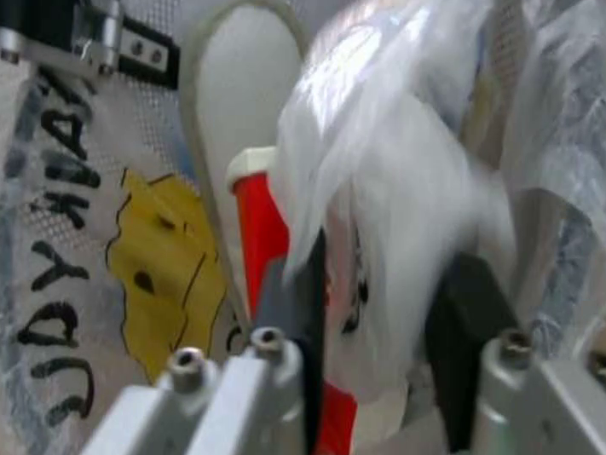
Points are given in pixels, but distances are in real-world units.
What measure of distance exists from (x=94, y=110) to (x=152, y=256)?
2.29 inches

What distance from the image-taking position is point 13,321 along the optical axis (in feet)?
0.47

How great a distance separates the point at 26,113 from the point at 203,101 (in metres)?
0.07

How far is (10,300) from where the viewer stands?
0.483ft

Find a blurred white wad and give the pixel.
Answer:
(389, 198)

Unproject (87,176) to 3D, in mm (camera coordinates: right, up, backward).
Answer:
(-98, 17, -198)

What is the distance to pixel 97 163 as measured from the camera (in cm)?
20.4

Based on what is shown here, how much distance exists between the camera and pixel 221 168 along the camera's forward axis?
0.22 metres

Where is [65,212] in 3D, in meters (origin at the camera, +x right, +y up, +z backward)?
(-0.101, 0.004, -0.184)

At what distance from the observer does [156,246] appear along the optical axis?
221mm

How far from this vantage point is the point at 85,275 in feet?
0.60

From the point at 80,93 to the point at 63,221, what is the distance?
0.05 meters

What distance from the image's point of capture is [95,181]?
7.93 inches

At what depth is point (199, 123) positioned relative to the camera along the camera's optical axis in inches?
8.45

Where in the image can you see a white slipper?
(240,80)

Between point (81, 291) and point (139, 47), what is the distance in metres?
0.09
